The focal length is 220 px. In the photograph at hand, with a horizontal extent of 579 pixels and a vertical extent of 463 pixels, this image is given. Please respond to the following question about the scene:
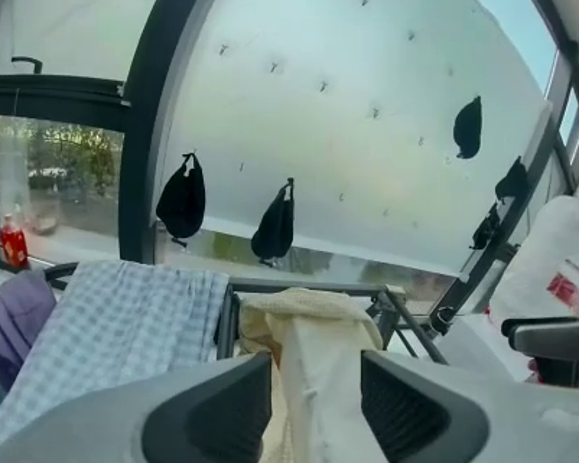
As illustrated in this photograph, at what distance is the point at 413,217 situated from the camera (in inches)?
33.64

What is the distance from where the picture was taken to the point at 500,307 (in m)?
0.46

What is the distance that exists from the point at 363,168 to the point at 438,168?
1.164 ft

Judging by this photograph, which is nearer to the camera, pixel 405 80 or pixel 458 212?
pixel 405 80

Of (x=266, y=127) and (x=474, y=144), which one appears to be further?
(x=474, y=144)

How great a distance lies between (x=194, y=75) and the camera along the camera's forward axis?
52.8 centimetres

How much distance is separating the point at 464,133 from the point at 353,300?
0.85 meters

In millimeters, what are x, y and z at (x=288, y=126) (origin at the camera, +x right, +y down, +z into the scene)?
(-9, -317, 630)

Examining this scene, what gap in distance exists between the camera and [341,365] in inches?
9.99

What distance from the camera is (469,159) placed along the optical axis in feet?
2.51

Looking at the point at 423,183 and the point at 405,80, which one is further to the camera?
the point at 423,183

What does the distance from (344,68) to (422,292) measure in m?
1.25

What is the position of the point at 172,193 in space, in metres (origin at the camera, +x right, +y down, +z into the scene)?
(-0.343, -0.112, 0.616)

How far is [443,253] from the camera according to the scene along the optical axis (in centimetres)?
99.9

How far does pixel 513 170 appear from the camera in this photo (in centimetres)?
81.2

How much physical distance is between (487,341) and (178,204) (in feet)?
3.33

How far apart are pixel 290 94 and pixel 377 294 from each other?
0.59m

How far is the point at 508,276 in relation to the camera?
46.3cm

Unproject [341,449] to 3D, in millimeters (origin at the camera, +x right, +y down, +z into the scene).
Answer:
(45, 216, 154)

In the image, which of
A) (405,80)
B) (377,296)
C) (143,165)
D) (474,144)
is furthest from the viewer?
(474,144)

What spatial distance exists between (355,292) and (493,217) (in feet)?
3.76

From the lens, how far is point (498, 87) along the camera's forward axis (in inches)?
24.40

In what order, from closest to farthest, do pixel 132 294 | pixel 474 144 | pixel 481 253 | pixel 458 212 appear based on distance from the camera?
1. pixel 132 294
2. pixel 474 144
3. pixel 458 212
4. pixel 481 253
